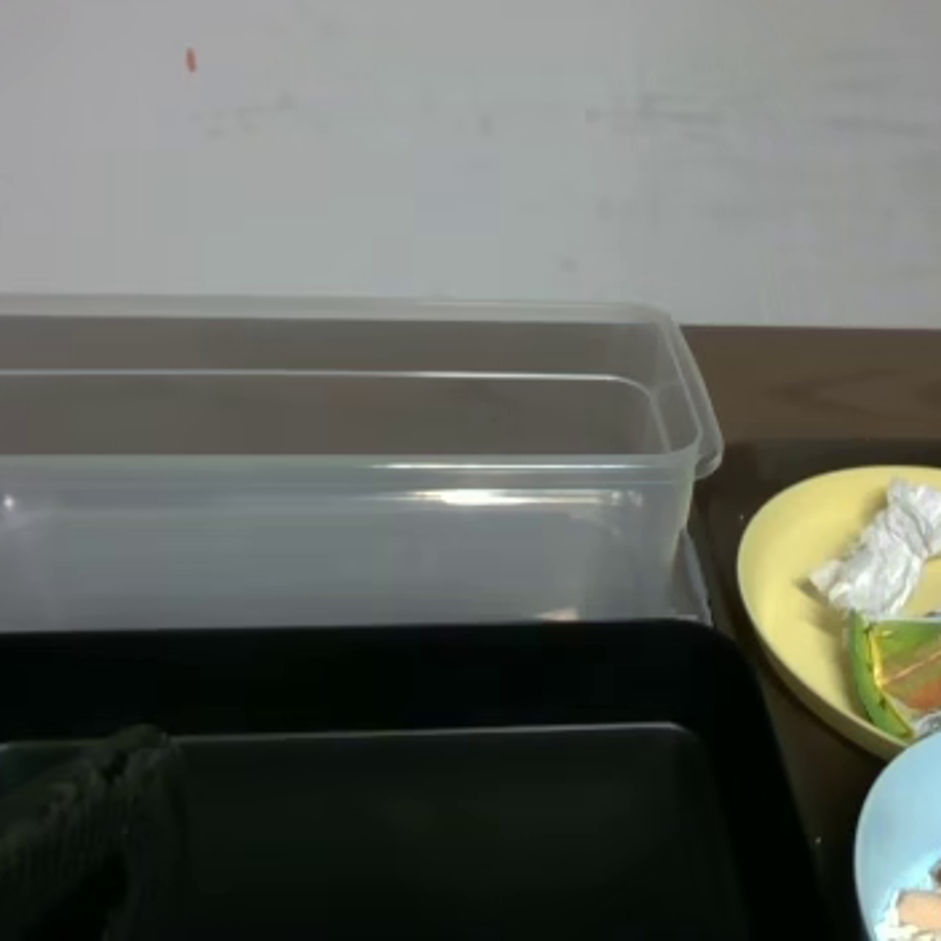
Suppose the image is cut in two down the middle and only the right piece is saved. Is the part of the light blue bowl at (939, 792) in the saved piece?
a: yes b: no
a
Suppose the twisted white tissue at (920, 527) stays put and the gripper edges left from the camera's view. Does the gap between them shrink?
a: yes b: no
b
